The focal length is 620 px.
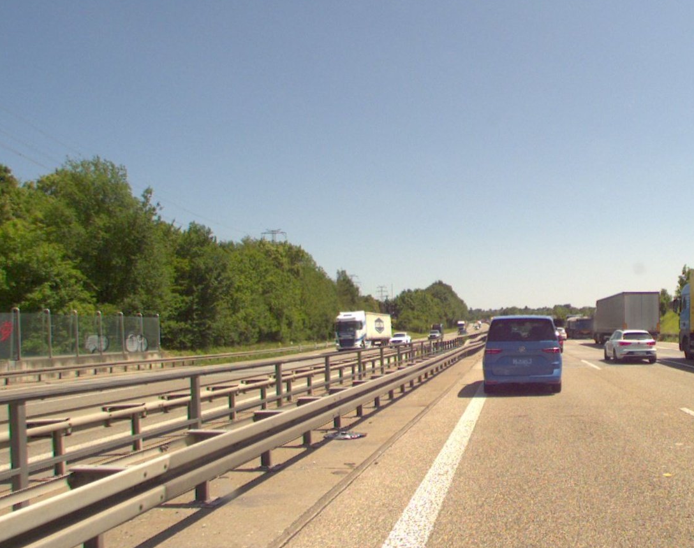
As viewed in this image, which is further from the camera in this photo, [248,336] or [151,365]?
[248,336]

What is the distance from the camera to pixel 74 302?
43.4m

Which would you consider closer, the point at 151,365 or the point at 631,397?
the point at 631,397

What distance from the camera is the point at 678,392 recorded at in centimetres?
1276

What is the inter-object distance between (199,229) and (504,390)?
48216 millimetres

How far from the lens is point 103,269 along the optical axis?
48.1 metres

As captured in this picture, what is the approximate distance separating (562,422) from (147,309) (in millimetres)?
41529

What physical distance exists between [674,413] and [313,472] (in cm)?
658

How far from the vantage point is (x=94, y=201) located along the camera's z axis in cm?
5006

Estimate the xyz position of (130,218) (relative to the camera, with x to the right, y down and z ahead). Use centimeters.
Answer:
(-1346, -346, 4674)

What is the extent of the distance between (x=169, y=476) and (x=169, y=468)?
0.15 meters

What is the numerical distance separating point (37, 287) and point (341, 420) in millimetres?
35506

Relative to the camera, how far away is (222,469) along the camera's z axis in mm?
5093

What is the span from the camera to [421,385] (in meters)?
16.0

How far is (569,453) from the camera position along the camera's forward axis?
6.92m

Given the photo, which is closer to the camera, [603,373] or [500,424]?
[500,424]

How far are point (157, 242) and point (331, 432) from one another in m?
43.0

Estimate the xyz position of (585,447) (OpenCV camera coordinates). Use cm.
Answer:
(299, 216, 721)

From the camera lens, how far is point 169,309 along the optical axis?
54962mm

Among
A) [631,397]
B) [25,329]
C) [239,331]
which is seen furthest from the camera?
[239,331]

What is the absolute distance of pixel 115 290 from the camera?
156ft

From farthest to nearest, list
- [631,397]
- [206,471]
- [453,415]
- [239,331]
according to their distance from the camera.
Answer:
[239,331] > [631,397] > [453,415] > [206,471]

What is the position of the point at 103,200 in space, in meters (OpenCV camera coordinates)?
(-15.22, -4.62, 47.53)
